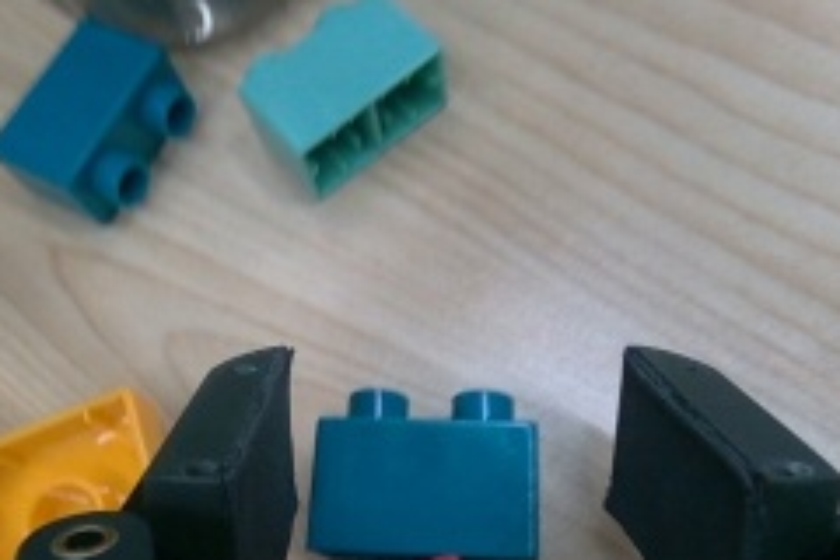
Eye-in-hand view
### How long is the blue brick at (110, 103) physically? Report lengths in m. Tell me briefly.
From one end to the other, the blue brick at (110, 103) is roughly 0.033 metres.

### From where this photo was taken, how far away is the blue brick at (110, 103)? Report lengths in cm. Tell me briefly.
The z-distance from the camera to the blue brick at (110, 103) is 13.4 centimetres.

